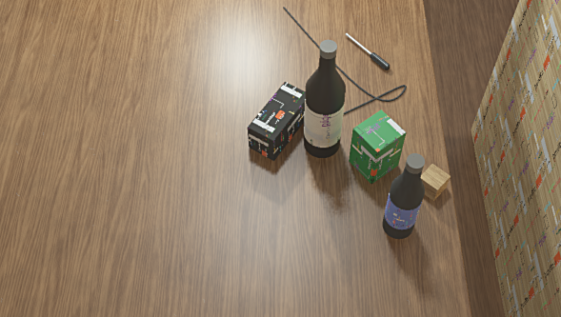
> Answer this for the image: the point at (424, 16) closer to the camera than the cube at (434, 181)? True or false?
false
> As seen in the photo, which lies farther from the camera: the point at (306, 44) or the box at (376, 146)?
the point at (306, 44)
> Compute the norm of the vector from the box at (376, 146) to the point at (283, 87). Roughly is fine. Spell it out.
twenty-five centimetres
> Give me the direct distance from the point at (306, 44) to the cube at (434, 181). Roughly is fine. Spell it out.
forty-seven centimetres
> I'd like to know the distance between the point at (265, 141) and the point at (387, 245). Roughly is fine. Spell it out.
thirty-one centimetres
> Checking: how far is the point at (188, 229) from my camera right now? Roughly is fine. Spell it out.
one hundred thirty-four centimetres
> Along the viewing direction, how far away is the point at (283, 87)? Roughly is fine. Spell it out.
one hundred forty-three centimetres
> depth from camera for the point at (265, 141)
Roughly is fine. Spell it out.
one hundred thirty-eight centimetres
